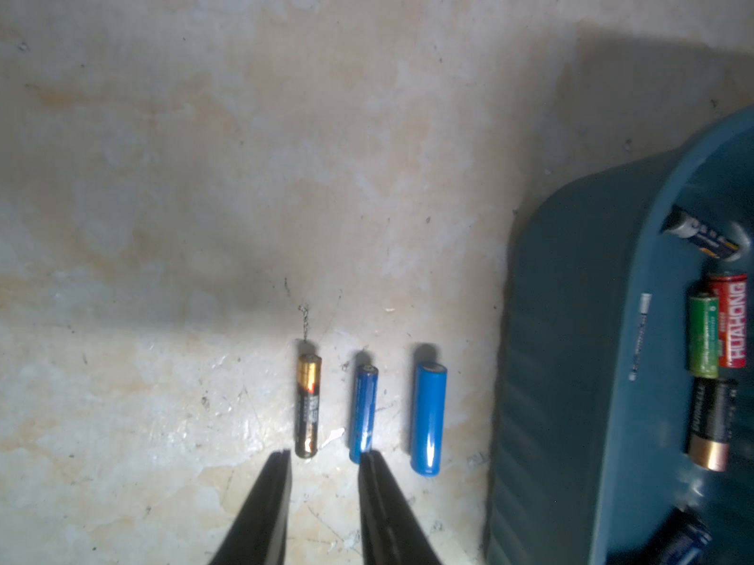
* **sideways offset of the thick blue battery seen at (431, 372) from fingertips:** 4.4 cm to the right
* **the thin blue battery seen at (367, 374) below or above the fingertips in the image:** above
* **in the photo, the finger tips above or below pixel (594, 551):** above
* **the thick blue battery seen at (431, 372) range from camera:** 14.4 cm
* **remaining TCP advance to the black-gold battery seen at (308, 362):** 4.7 cm
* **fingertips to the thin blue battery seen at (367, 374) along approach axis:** 4.7 cm
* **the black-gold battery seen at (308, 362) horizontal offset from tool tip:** 1.2 cm to the left
